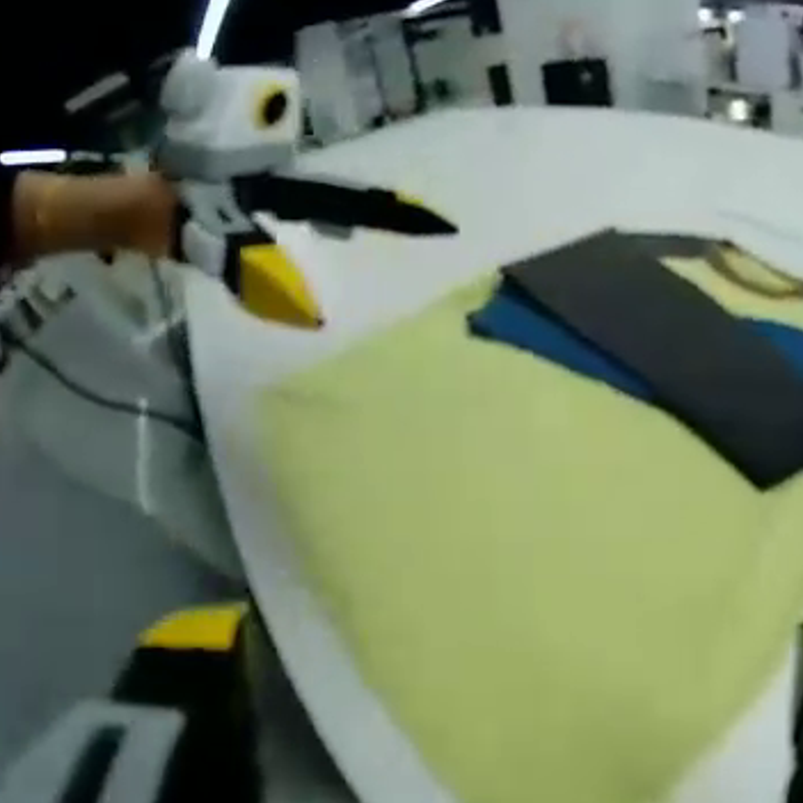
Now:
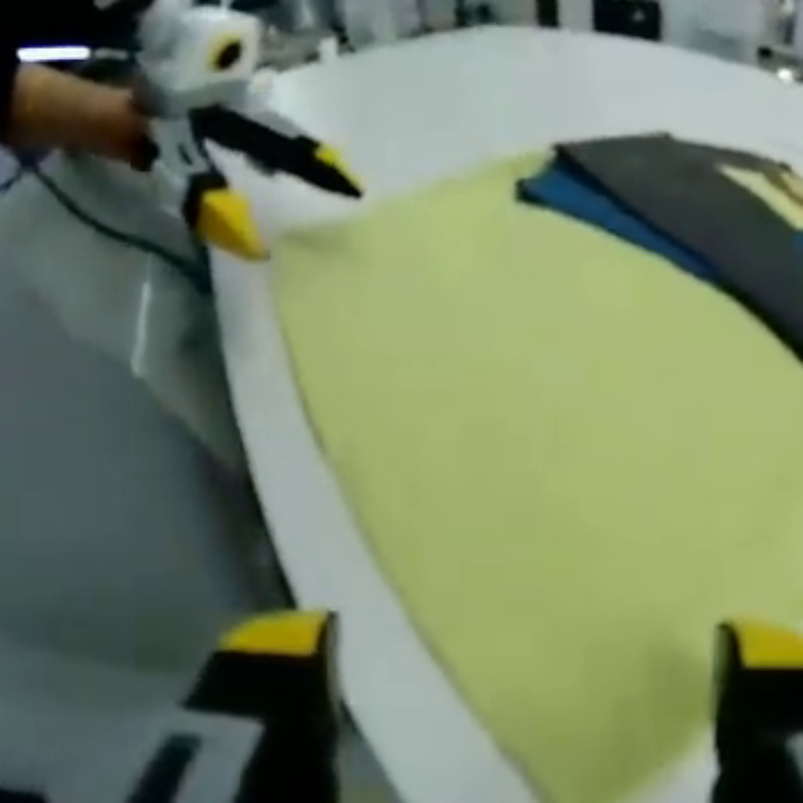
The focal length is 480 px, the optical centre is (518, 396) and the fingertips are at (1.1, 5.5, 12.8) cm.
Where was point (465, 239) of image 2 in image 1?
[420, 382]
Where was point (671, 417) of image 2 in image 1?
[610, 549]
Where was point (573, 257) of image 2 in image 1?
[519, 393]
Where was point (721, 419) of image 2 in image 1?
[657, 544]
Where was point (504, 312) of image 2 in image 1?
[459, 462]
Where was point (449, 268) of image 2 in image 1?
[408, 419]
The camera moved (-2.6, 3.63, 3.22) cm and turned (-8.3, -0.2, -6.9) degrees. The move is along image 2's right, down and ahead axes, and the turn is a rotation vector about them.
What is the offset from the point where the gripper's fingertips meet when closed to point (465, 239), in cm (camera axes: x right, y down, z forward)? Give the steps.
Same point in image 1: (420, 382)
Lens distortion: too large to triangulate
Depth ≈ 29.0 cm
Right of the camera ≈ -3.3 cm
Down from the camera ≈ -10.0 cm
From the fingertips = (right, down, depth) - fingertips = (-3.3, -10.0, 29.0) - (1.1, 5.5, 12.8) = (-4.4, -15.5, 16.2) cm
If I closed now, would that point be between the fingertips? no
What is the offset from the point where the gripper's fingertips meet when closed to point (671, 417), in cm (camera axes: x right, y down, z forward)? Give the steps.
Same point in image 1: (610, 549)
Lens distortion: small
Corrected for the turn = (610, 549) rotated by (8.3, 0.2, 6.9) degrees = (594, 485)
Disparity in x = 594 - 671 = -77 px
Pixels from centre = 594 - 518 = 76 px
Depth = (focal length * move right - pixels from centre * move ahead) / disparity = (480 * (-2.6) - 76 * 3.22) / (-77) = (-1248 - 244.72) / (-77) = -1492.72 / (-77) = 19.4 cm
Right of the camera ≈ 6.5 cm
Down from the camera ≈ 0.9 cm
From the fingertips = (right, down, depth) - fingertips = (6.5, 0.9, 19.4) - (1.1, 5.5, 12.8) = (5.4, -4.6, 6.6) cm
If I closed now, would that point be between the fingertips? no
